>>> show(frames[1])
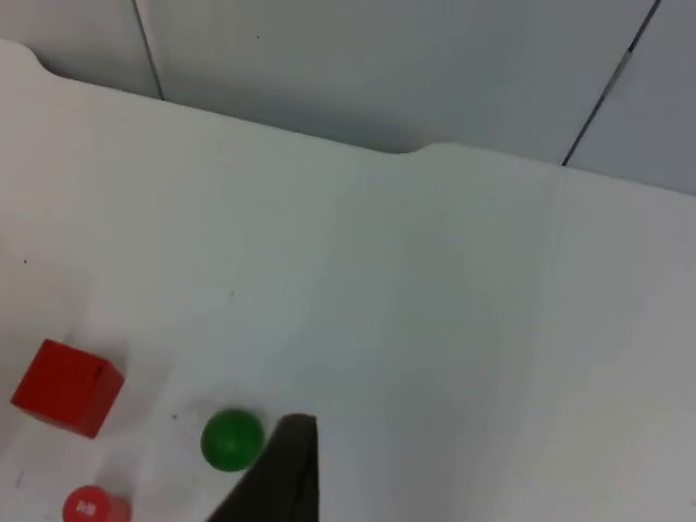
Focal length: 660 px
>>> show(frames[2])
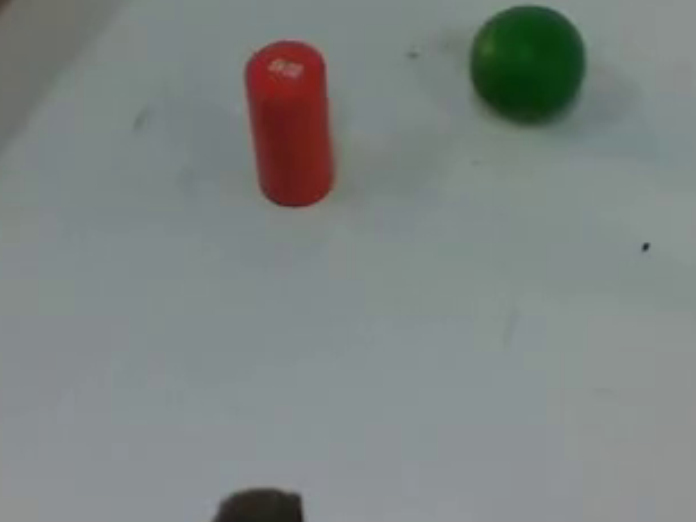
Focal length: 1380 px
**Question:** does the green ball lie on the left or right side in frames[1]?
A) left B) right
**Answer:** A) left

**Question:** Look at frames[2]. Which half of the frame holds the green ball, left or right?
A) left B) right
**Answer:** B) right

